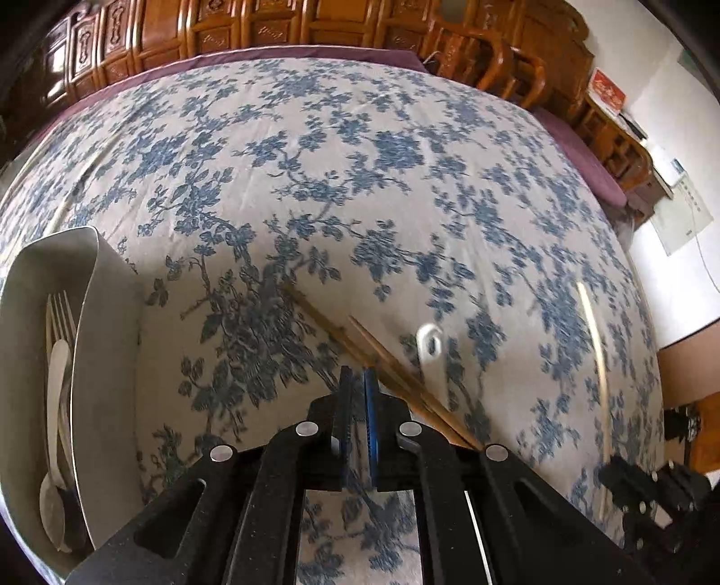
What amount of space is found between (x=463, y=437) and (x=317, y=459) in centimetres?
9.8

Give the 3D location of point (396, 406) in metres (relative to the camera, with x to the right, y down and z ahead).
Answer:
(0.013, 0.035, 0.092)

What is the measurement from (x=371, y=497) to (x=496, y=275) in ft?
0.551

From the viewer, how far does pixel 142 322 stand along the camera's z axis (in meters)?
0.129

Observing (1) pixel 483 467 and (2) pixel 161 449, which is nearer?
(1) pixel 483 467

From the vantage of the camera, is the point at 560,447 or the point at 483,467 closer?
the point at 483,467

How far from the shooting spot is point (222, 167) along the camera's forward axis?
185 millimetres

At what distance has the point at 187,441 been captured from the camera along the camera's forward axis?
0.111 m

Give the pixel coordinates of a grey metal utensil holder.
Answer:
(108, 342)

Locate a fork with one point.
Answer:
[61,315]

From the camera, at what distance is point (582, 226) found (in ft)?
0.820

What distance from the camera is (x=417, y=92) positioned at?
0.299 m

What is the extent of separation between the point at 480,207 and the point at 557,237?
10.0cm

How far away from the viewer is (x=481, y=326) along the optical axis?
0.547 feet

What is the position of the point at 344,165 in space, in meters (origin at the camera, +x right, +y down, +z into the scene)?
(-0.013, -0.113, 0.203)

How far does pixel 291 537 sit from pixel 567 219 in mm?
359

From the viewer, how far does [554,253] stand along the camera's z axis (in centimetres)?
21.2

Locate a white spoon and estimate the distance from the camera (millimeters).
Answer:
(430, 356), 153 millimeters

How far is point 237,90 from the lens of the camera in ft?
0.797

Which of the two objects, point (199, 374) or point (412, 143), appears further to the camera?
point (412, 143)
